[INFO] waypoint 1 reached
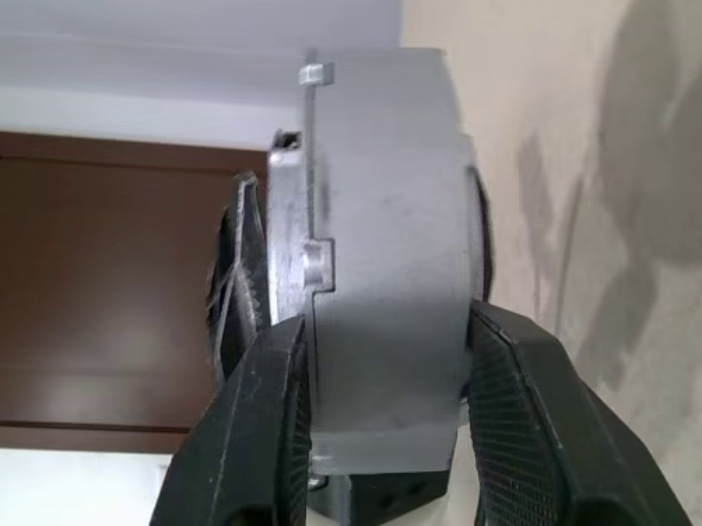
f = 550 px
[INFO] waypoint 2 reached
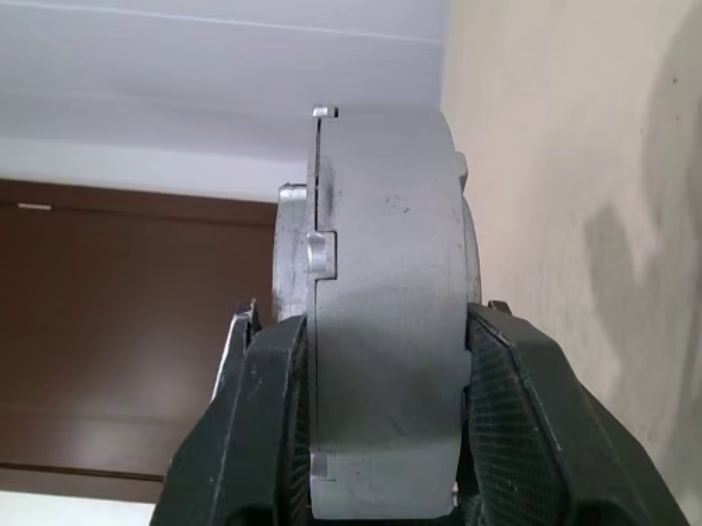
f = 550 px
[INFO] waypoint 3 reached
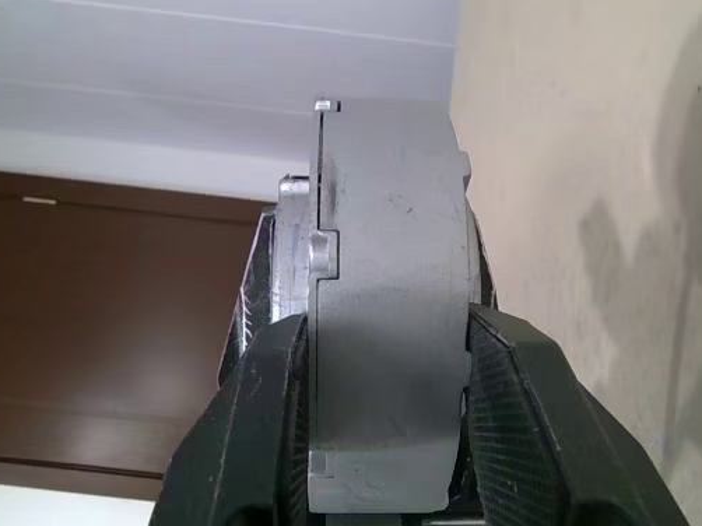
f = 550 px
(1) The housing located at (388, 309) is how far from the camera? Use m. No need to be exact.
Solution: 0.09 m
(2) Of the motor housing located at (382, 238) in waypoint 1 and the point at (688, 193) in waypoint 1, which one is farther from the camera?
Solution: the point at (688, 193) in waypoint 1
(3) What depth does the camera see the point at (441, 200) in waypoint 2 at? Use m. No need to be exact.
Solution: 0.10 m
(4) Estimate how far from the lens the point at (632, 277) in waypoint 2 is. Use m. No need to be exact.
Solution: 0.23 m
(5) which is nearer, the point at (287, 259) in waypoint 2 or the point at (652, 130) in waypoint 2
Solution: the point at (287, 259) in waypoint 2
